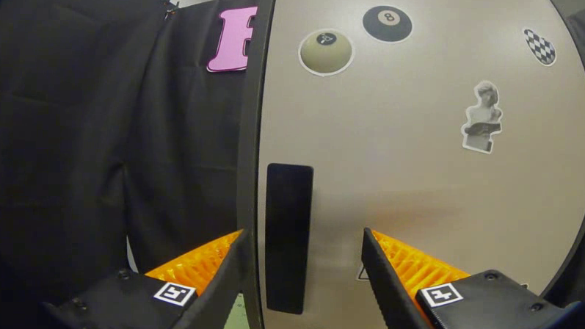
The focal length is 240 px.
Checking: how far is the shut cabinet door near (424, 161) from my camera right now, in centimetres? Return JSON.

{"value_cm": 14.3}

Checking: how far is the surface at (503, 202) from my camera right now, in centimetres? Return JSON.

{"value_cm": 12.7}

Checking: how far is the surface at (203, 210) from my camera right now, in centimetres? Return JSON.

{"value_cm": 71.1}

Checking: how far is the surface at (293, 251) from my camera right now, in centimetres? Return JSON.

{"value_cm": 16.6}

